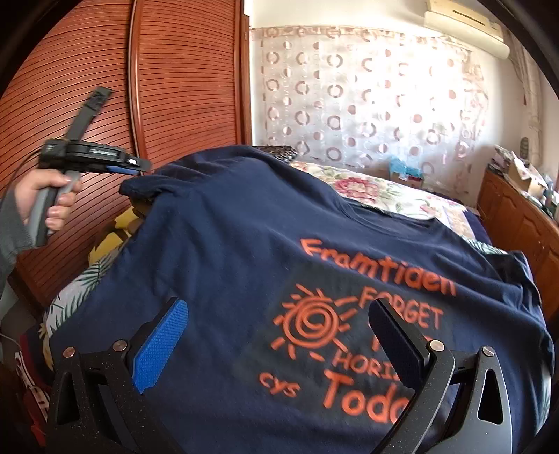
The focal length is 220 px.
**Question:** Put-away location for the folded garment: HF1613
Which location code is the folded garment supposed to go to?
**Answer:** HF1613

**Question:** What's the straight distance from the spot at (335, 171) over to the navy T-shirt near (245, 244)?
**Answer:** Looks like 1.223 m.

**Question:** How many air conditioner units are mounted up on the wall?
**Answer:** There is one air conditioner unit on the wall.

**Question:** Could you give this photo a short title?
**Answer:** Dark shirt spread out indoors

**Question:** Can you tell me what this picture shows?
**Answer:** A dark navy garment with orange printing is spread out in a room with a patterned window covering and wooden furniture, with a hand holding a black device at the left and gripper fingers in front.

